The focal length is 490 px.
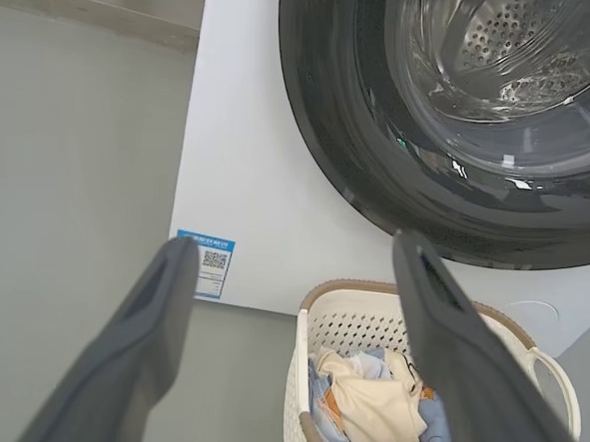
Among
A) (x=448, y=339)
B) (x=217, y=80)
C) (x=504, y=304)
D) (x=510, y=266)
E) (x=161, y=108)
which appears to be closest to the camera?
(x=448, y=339)

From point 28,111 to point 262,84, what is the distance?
58.3 centimetres

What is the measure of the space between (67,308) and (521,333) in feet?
1.675

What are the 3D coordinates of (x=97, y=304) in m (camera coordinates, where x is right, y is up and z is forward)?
(-0.228, -0.096, 0.586)

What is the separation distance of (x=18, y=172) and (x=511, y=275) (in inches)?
26.73

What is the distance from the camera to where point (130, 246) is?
0.662 metres

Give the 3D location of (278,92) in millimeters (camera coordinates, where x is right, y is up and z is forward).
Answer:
(-15, 112, 420)

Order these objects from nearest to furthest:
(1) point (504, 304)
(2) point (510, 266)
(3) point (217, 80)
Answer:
1. (3) point (217, 80)
2. (2) point (510, 266)
3. (1) point (504, 304)

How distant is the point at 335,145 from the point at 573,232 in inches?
9.71

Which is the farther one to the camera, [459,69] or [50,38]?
[50,38]

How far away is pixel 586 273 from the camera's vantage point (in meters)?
0.588

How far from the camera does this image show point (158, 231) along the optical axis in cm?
69.1

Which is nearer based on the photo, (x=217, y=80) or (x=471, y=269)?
(x=217, y=80)

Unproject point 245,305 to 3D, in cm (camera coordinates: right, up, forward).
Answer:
(-6.1, -10.3, 61.7)

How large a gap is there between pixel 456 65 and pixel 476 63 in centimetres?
2.0

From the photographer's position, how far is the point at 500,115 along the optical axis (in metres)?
0.489

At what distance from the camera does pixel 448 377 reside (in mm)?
82

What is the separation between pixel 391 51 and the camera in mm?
397

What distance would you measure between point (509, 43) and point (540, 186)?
0.140 m

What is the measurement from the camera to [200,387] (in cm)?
55.2

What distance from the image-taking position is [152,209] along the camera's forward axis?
72.0 centimetres

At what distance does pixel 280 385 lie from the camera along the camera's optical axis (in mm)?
581

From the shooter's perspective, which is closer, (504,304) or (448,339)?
(448,339)
